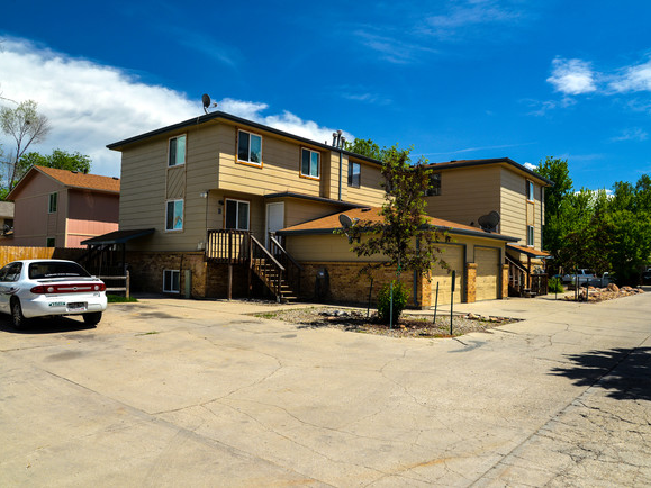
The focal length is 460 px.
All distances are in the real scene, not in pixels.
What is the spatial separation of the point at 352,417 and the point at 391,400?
0.86m

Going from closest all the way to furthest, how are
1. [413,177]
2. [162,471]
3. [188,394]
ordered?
[162,471] → [188,394] → [413,177]

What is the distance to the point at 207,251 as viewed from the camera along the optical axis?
19.1m

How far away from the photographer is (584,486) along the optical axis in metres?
3.72

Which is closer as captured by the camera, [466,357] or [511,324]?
[466,357]

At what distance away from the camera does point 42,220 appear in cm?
3285

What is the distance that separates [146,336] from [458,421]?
7520 mm

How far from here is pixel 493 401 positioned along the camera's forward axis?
239 inches

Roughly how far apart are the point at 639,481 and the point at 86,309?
35.9 feet

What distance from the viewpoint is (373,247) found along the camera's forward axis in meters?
13.1

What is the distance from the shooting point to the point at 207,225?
19.7 meters

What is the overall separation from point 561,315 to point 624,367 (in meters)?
8.57

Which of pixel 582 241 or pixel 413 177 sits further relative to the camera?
pixel 582 241

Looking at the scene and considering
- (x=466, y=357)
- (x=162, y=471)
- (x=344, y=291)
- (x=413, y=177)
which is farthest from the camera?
(x=344, y=291)

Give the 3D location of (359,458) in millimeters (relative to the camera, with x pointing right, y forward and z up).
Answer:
(317, 4306, -2006)

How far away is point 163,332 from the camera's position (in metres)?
11.0

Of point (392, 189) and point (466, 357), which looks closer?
point (466, 357)

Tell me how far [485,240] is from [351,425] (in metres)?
17.9

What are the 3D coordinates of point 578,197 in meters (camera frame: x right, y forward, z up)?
(23.54, 42.30, 4.34)

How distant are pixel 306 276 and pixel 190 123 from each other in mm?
8294

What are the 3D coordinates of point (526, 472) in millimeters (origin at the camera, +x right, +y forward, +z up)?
(1759, 3983, -1999)

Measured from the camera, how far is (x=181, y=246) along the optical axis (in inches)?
821

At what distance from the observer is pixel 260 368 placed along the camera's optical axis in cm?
782
